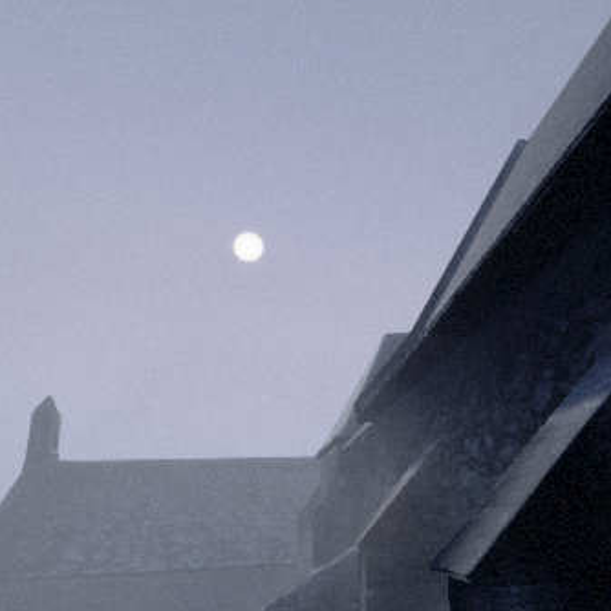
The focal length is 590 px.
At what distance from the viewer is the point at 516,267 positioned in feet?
14.4

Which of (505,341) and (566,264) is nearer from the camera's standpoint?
(566,264)

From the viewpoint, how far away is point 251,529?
33.4 metres

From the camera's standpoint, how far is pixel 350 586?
30.8 feet

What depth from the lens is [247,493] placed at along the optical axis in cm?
3633

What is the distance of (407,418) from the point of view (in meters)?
8.77

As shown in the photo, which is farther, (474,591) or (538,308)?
(538,308)

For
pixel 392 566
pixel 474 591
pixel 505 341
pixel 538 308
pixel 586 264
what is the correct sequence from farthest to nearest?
pixel 392 566, pixel 505 341, pixel 538 308, pixel 586 264, pixel 474 591

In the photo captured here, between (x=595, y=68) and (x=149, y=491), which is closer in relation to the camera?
(x=595, y=68)

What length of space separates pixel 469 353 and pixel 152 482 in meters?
34.6

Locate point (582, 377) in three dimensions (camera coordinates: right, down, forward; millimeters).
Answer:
(1736, 454, 3421)

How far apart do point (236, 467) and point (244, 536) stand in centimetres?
639

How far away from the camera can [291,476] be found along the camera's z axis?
37973mm

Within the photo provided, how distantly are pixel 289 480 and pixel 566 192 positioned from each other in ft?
119

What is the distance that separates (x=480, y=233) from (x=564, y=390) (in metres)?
8.10

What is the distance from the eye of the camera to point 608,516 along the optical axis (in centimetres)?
249

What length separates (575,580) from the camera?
7.93ft

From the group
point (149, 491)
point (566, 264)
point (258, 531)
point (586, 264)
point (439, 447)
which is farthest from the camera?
point (149, 491)

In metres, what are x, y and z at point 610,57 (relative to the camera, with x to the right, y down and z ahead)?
(3.74, -3.02, 6.84)

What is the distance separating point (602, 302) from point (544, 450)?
114 centimetres

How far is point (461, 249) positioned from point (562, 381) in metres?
9.33

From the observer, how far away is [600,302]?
347cm

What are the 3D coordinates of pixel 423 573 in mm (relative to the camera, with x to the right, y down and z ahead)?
(1354, 3054, 6365)
